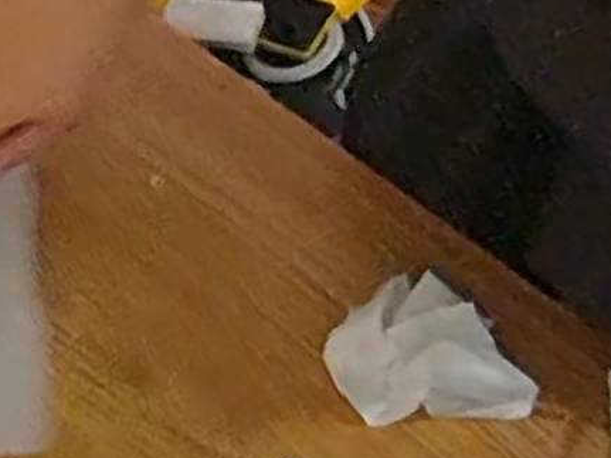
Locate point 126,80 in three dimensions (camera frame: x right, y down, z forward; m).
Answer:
(-0.113, -0.095, 0.610)

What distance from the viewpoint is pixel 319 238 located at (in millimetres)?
596

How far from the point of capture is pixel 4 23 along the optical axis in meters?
0.622

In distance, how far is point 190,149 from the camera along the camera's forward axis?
0.604m

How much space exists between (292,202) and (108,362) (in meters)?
0.159

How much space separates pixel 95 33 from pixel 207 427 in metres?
0.271

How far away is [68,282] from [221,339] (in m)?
0.091

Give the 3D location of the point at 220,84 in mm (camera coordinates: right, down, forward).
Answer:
(-55, -95, 634)

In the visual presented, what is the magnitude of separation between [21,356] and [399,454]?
0.207 meters

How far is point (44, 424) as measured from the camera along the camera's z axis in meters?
0.495

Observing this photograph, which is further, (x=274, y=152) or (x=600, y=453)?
(x=274, y=152)

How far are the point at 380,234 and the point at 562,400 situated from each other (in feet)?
0.442

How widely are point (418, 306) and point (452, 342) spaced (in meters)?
0.026

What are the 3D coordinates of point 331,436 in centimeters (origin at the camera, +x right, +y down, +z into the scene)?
(1.2, 10.9, 52.9)

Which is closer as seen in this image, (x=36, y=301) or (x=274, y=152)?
(x=36, y=301)

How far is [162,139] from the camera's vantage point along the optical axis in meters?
0.600

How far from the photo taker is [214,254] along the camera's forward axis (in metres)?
0.572

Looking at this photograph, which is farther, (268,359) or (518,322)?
(518,322)

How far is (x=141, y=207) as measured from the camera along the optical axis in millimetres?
575

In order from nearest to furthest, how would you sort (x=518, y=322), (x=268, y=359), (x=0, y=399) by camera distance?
(x=0, y=399) → (x=268, y=359) → (x=518, y=322)

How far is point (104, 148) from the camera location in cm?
58.3

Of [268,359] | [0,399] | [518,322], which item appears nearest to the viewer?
[0,399]

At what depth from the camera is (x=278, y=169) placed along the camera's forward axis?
0.615m
